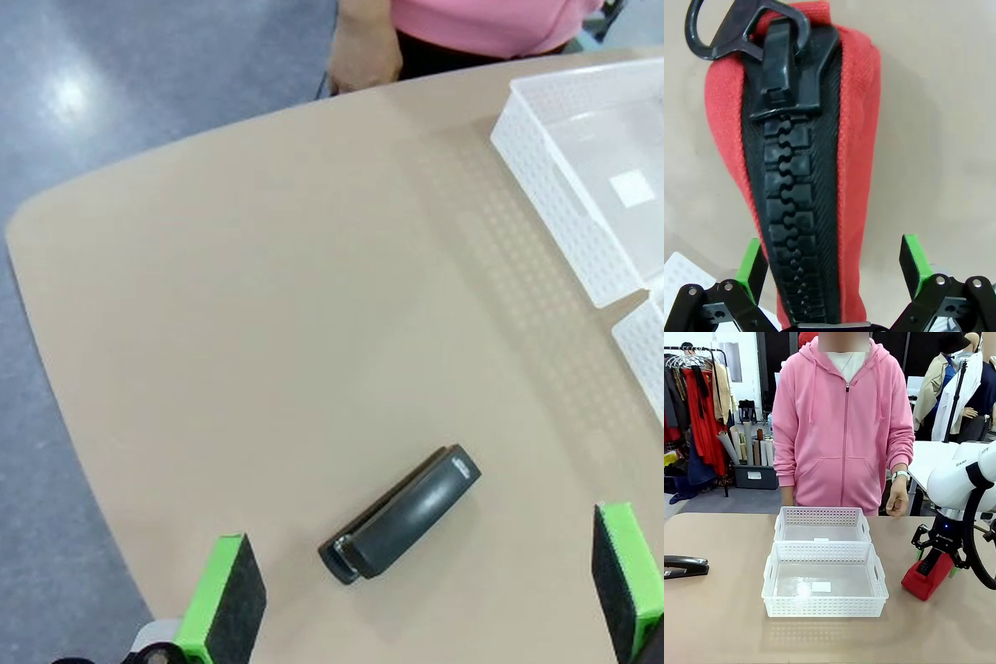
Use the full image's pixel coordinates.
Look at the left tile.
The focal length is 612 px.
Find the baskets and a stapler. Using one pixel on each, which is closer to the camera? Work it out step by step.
Baskets: at (661, 405), depth: about 49.9 cm
Stapler: at (403, 512), depth: about 37.9 cm
Depths: 37.9 < 49.9
Closer to the camera: stapler
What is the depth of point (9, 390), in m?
1.18
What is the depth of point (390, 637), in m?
0.40
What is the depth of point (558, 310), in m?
0.52
